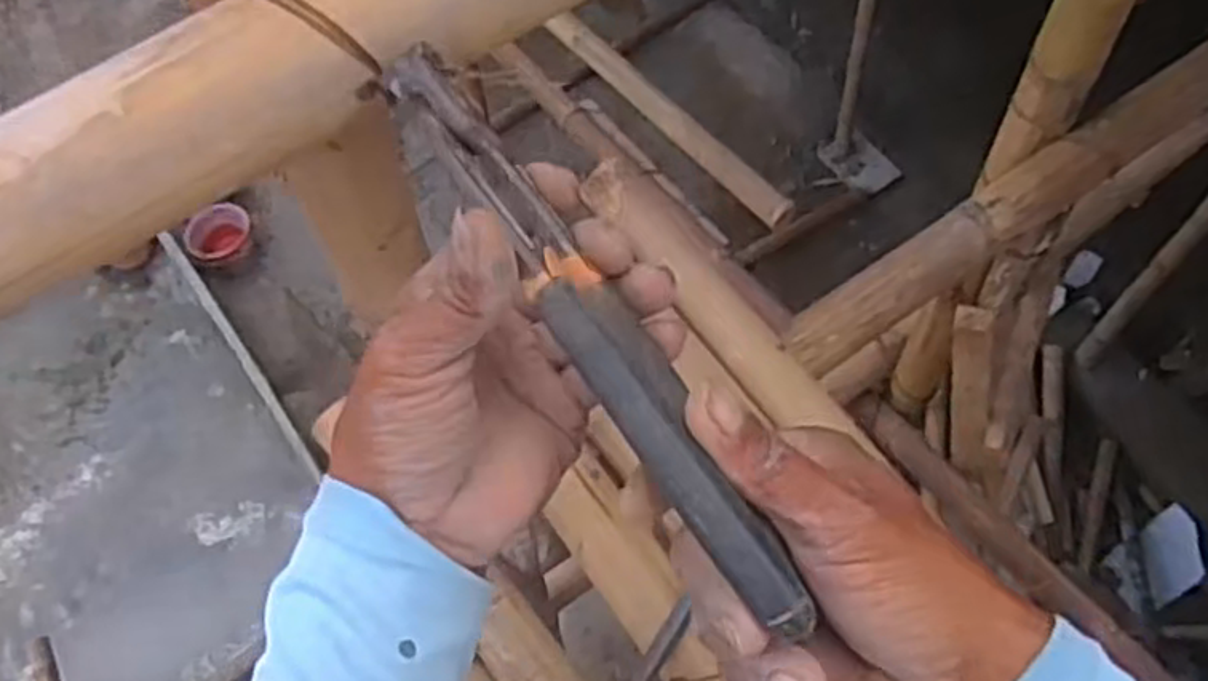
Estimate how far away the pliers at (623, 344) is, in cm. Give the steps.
Edge pixels: (409, 55), (809, 637)
Real span across the view ≈ 22.1 cm
Apparent span = √((809 − 409)² + (637 − 55)²) = 706 px
Focal length ≈ 1060 px
Distance from the camera = focal length × real span / apparent span = 1060 × 22.1 / 706 = 33.2 cm
